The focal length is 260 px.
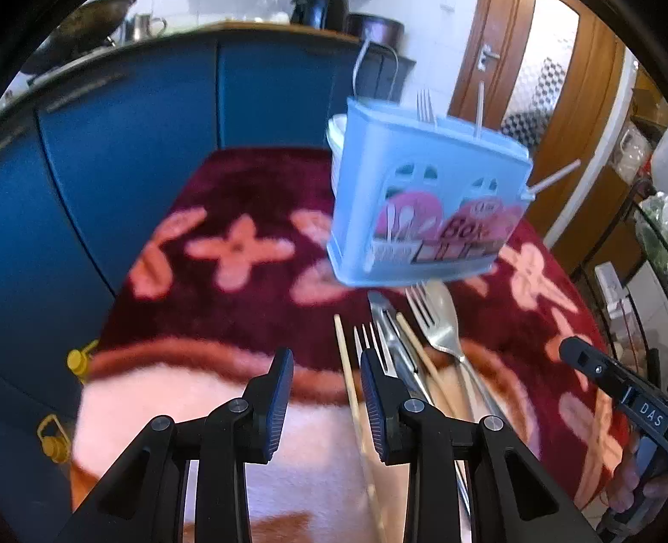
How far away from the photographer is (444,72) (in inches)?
42.21

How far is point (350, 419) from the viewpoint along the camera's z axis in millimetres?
142

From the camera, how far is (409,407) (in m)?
0.074

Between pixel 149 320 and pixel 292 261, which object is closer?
pixel 149 320

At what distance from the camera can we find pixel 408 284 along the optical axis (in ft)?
0.761

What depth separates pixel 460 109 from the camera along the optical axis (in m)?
1.167

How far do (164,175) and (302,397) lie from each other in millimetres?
538

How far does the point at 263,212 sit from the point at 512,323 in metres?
0.285

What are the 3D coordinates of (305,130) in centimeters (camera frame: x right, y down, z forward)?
(-9.4, -47.3, 79.6)

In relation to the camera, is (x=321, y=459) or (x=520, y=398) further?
(x=520, y=398)

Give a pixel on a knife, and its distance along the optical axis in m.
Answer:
(387,331), 0.189 m

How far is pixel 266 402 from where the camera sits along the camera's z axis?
0.078 meters

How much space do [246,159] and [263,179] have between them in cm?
7.6

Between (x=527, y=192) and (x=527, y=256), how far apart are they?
14.7cm

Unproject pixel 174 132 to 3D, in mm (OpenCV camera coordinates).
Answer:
(-323, -292, 415)

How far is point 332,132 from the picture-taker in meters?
0.261

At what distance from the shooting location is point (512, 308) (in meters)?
0.226
